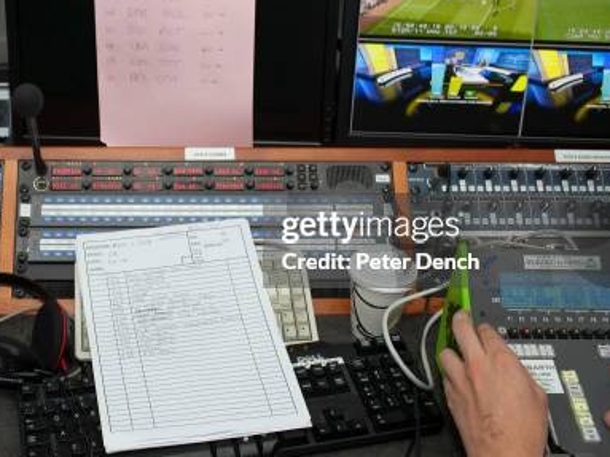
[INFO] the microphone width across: 0.03 metres.
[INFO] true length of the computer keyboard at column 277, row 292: 0.29 metres.
